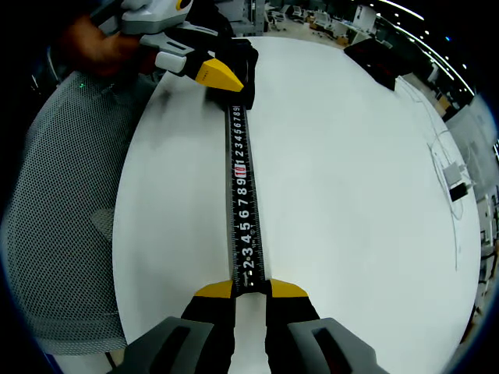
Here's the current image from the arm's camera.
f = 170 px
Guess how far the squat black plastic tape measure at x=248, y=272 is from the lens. about 10.8 centimetres
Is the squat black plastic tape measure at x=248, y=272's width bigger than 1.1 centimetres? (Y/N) Y
